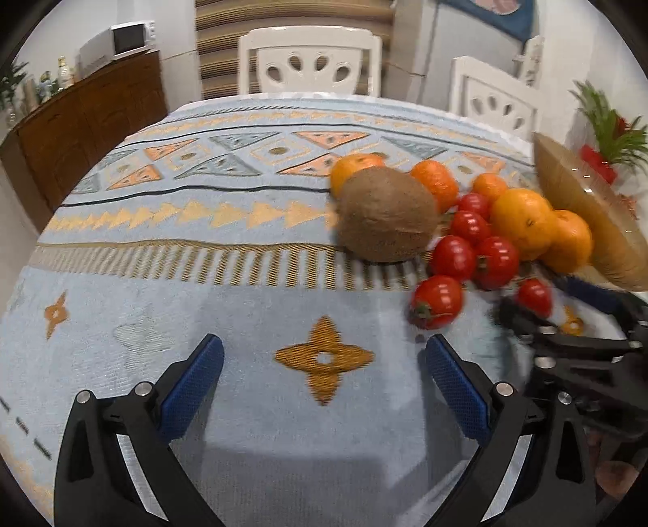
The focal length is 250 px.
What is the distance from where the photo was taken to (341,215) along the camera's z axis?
0.431 ft

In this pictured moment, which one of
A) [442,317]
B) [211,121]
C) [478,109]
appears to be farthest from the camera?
[478,109]

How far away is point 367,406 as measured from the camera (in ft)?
0.321

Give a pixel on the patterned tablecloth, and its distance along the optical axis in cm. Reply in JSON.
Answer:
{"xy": [202, 283], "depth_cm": 13.0}

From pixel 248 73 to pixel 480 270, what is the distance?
0.684m

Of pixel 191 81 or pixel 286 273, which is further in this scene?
pixel 191 81

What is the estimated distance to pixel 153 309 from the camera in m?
0.117

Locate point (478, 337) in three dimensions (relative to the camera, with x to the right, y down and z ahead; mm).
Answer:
(87, 40, 119)

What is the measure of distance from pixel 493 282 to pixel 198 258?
18.1 centimetres

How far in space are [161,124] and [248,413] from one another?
0.419m

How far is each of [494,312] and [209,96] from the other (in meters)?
1.972

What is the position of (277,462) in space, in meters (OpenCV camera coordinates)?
(-0.020, 0.082, 0.080)

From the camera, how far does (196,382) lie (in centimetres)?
8.0

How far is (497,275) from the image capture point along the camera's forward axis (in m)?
0.123

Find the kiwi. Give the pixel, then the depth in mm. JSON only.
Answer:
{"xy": [386, 214], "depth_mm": 117}

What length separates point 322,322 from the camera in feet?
0.402

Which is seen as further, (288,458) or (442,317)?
(442,317)

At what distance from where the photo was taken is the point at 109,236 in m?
0.147

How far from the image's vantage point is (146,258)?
137 millimetres
